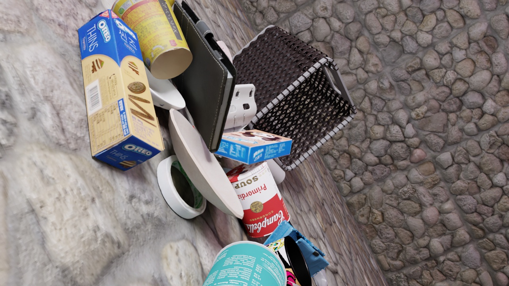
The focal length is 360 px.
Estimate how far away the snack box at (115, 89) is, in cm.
44.9
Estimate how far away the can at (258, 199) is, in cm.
66.4
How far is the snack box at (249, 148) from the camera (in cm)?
67.0
